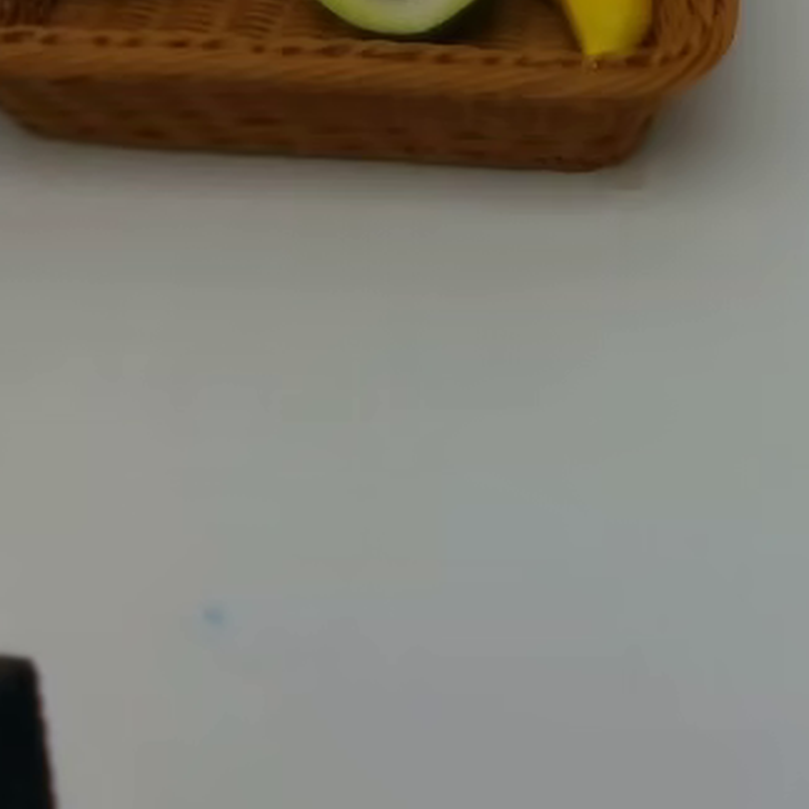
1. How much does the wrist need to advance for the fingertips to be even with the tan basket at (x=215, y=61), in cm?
38.7
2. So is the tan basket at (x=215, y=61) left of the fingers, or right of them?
left
